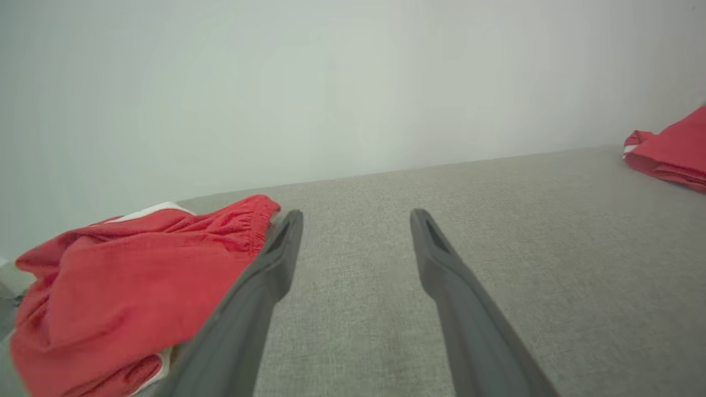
**Question:** Could you estimate how far the point at (228,144) is from the camera?
**Answer:** around 20.2 inches

**Question:** The point at (572,136) and the point at (234,80): which of them is farther from the lens?
**Answer:** the point at (572,136)

**Question:** Please compute the straight-line distance between the point at (279,23) and the point at (620,154).
**Answer:** around 21.2 inches

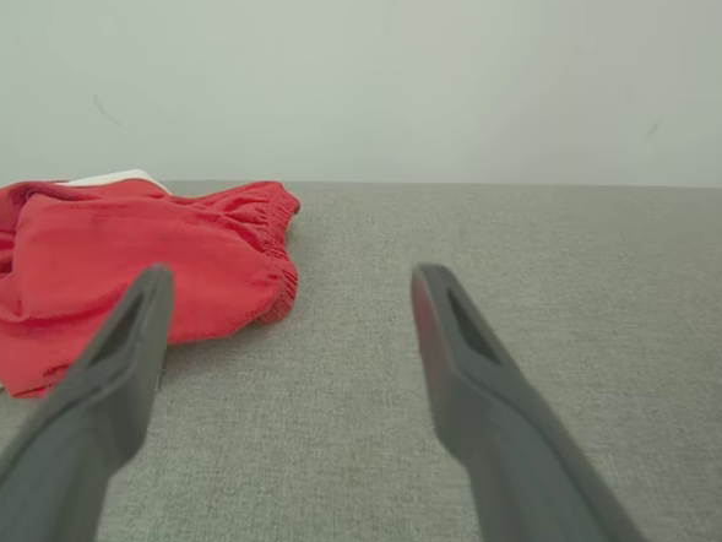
**Question:** Could you estimate how far the point at (631,93) is from the camera?
**Answer:** around 24.5 inches

**Question:** The point at (381,236) and the point at (217,492): which of them is farther from the lens?
**Answer:** the point at (381,236)

**Question:** Please compute the straight-line distance between the point at (631,93) and the point at (324,248).
**Answer:** around 16.1 inches

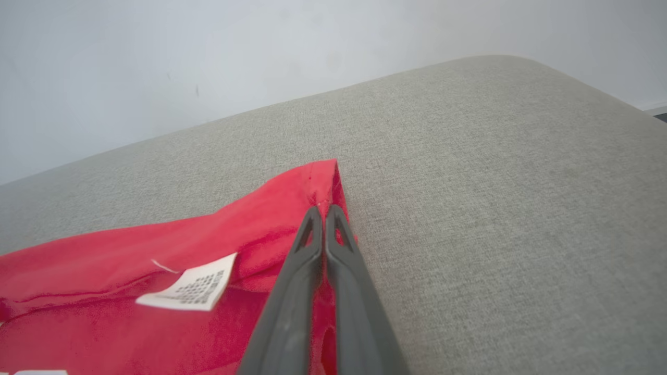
**Question:** Could you estimate how far the point at (425,246) is from the camera?
**Answer:** around 5.2 inches

**Question:** The point at (321,137) and the point at (80,176): which of them is farther from the lens?
**Answer:** the point at (80,176)

**Question:** Please compute the straight-line distance between the point at (513,64) and the point at (80,176).
**Answer:** around 20.2 inches

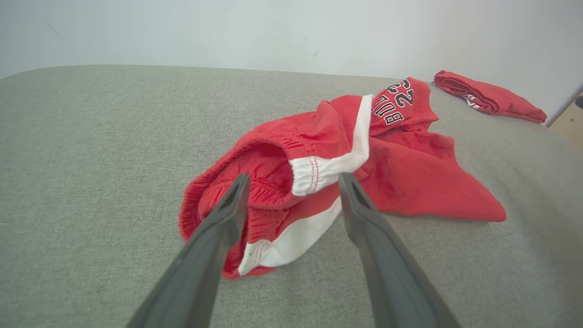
**Question:** Could you estimate how far the point at (447,208) is from the camera?
**Answer:** around 8.2 inches

**Question:** The point at (359,117) and the point at (200,114): which of them is farther from the lens?
**Answer:** the point at (200,114)

**Question:** Please compute the straight-line distance between the point at (200,114) and the point at (447,208).
**Answer:** around 11.2 inches

